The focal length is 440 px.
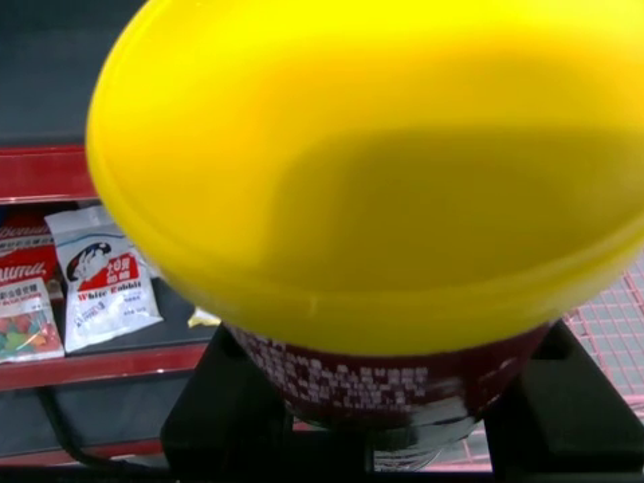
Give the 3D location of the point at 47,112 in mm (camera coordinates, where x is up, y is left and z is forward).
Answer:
(92, 194, 329)

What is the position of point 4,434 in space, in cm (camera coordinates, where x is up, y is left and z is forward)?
(-39.4, 64.7, 95.6)

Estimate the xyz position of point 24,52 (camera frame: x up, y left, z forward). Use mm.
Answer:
(151, 237, 372)

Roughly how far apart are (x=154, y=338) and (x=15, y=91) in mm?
407

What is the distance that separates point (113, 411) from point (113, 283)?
45.5 cm

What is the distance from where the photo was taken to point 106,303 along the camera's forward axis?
66.2 cm

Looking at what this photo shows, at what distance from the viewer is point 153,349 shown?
0.658 m

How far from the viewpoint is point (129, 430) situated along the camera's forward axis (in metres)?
0.966

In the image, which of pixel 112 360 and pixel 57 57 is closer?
pixel 57 57

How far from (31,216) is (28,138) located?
524 mm

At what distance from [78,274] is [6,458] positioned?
52.9 centimetres

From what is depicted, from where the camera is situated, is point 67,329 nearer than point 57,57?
No

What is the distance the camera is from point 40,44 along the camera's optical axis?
1.244 ft

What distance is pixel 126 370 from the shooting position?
0.674 metres

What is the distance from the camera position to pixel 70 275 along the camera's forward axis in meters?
0.670

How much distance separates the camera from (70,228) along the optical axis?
699 millimetres

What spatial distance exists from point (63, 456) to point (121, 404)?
0.430 ft

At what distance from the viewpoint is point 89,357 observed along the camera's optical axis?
25.70 inches

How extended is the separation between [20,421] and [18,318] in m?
0.453

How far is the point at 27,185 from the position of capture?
32.4cm
